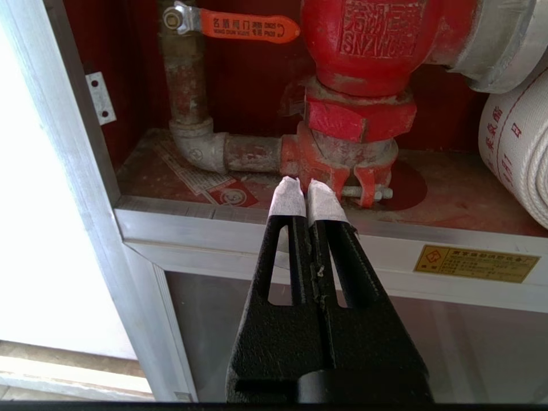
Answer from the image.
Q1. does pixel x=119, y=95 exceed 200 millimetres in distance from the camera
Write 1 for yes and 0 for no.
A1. 1

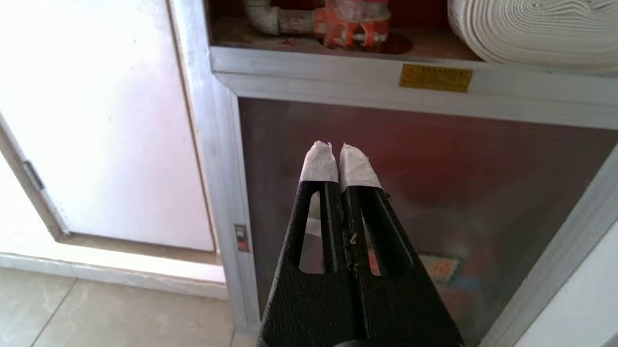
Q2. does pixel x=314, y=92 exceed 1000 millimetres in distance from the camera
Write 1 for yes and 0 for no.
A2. 0

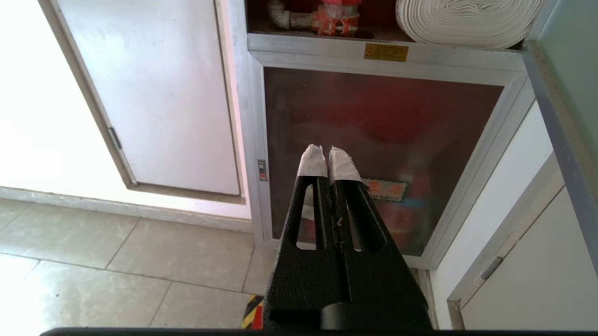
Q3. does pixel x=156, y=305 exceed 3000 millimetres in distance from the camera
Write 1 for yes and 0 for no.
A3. 0

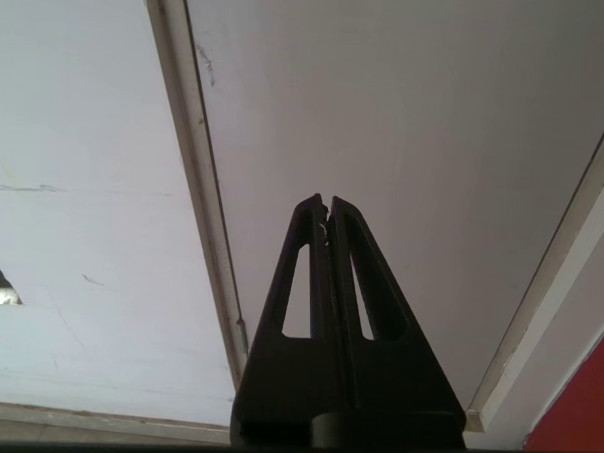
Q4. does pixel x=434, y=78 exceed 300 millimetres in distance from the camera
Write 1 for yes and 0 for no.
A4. 1

